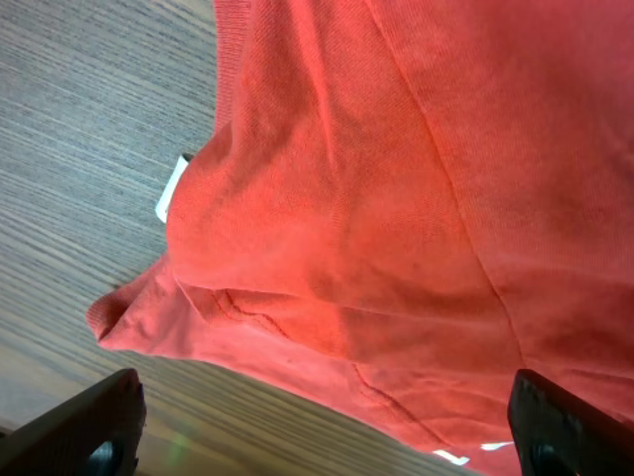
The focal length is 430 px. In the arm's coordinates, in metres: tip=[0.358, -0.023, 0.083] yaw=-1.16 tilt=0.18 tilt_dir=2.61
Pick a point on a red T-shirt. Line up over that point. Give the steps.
Red T-shirt: pixel (458, 217)
Where the gripper would land: (357, 220)
Error right in the image ≈ 0.037 m
Error up in the image ≈ 0.004 m
Image right, in the arm's axes = (cos(yaw), sin(yaw)) = (cos(-1.16), sin(-1.16)) = (0.399, -0.917)
Image up, in the arm's axes = (-sin(yaw), cos(yaw)) = (0.917, 0.399)
Move = error right * image right + error up * image up = 0.037 * (0.399, -0.917) + 0.004 * (0.917, 0.399) = (0.018, -0.032) m
Target = tip + move = (0.358, -0.023) + (0.018, -0.032) = (0.376, -0.055) m
Length of the move = sqrt(0.018^2 + (-0.032)^2) = 0.037 m
Lined up to begin with (within 0.02 m)? 0.037 >= 0.02, so no
